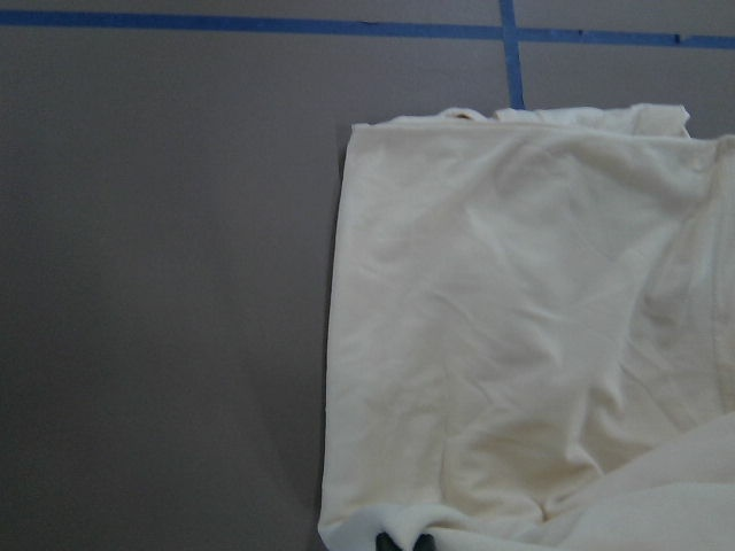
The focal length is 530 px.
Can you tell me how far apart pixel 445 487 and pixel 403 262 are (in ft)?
0.430

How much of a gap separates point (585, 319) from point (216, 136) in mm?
252

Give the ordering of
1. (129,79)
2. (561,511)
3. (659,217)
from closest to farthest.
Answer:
(561,511) → (129,79) → (659,217)

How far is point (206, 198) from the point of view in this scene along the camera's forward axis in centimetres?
31.7

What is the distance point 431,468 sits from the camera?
304 millimetres

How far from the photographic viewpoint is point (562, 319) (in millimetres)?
328

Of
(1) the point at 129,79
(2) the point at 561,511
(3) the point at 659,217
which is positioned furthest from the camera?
(3) the point at 659,217

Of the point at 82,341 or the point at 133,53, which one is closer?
the point at 82,341

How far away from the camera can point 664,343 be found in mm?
336

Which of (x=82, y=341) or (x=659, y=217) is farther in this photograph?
(x=659, y=217)

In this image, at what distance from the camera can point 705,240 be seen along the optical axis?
350 mm

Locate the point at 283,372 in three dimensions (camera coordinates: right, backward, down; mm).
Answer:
(-49, -305, 54)

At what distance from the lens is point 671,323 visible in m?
0.338

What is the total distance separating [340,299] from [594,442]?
0.174 metres

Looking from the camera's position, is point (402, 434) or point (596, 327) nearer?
point (402, 434)

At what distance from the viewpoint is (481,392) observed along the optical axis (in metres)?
0.312

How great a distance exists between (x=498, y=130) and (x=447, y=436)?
0.190 metres

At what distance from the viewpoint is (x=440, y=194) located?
328mm

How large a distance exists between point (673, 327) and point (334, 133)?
24.6 cm

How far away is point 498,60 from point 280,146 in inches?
6.19

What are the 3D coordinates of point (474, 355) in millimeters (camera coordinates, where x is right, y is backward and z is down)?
(63, -315, 45)

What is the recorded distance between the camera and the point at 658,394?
0.329 m

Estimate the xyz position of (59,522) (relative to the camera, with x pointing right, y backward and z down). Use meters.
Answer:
(-0.162, -0.279, 0.128)
